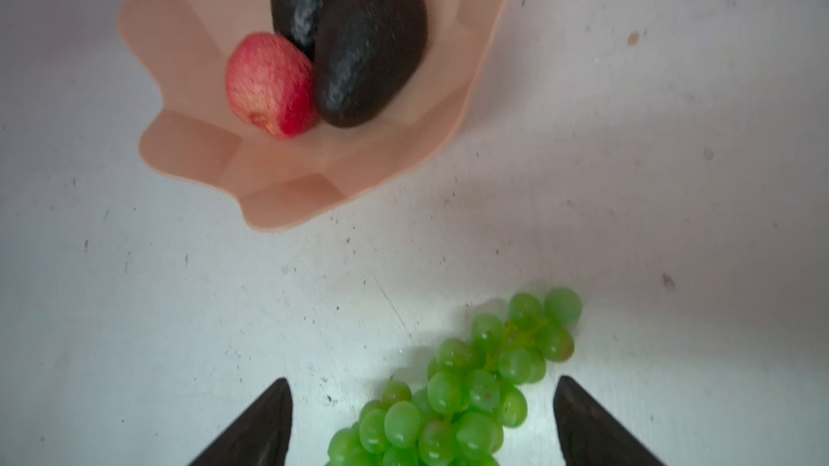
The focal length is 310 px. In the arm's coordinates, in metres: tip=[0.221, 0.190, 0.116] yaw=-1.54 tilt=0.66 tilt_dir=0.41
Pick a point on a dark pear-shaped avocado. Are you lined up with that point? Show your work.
Dark pear-shaped avocado: pixel (370, 41)
Where the gripper would land, going straight down: (453, 339)
Offset right in the picture ~ -0.037 m
Offset up in the picture ~ 0.150 m
Picture right, in the arm's axes = (cos(yaw), sin(yaw)) = (cos(-1.54), sin(-1.54)) = (0.031, -1.000)
Picture up, in the arm's axes = (-sin(yaw), cos(yaw)) = (1.000, 0.031)
Move = offset right * picture right + offset up * picture up = -0.037 * (0.031, -1.000) + 0.150 * (1.000, 0.031) = (0.149, 0.042) m
New position = tip + move = (0.221, 0.190) + (0.149, 0.042) = (0.370, 0.232) m
Length of the move = sqrt(0.149**2 + 0.042**2) = 0.155 m
Lined up (within 0.02 m)? 0.155 >= 0.02, so no
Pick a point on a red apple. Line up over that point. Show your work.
Red apple: pixel (270, 76)
Where the gripper would land, going straight down: (453, 339)
Offset right in the picture ~ -0.099 m
Offset up in the picture ~ 0.138 m
Picture right, in the arm's axes = (cos(yaw), sin(yaw)) = (cos(-1.54), sin(-1.54)) = (0.031, -1.000)
Picture up, in the arm's axes = (-sin(yaw), cos(yaw)) = (1.000, 0.031)
Move = offset right * picture right + offset up * picture up = -0.099 * (0.031, -1.000) + 0.138 * (1.000, 0.031) = (0.135, 0.103) m
New position = tip + move = (0.221, 0.190) + (0.135, 0.103) = (0.356, 0.293) m
Length of the move = sqrt(0.135**2 + 0.103**2) = 0.170 m
Lined up before the move (within 0.02 m)? 0.170 >= 0.02, so no
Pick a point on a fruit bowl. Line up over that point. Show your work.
Fruit bowl: pixel (183, 23)
Where the gripper would land, going straight down: (453, 339)
Offset right in the picture ~ -0.186 m
Offset up in the picture ~ 0.198 m
Picture right, in the arm's axes = (cos(yaw), sin(yaw)) = (cos(-1.54), sin(-1.54)) = (0.031, -1.000)
Picture up, in the arm's axes = (-sin(yaw), cos(yaw)) = (1.000, 0.031)
Move = offset right * picture right + offset up * picture up = -0.186 * (0.031, -1.000) + 0.198 * (1.000, 0.031) = (0.192, 0.192) m
New position = tip + move = (0.221, 0.190) + (0.192, 0.192) = (0.413, 0.382) m
Length of the move = sqrt(0.192**2 + 0.192**2) = 0.272 m
Lined up before the move (within 0.02 m)? 0.272 >= 0.02, so no
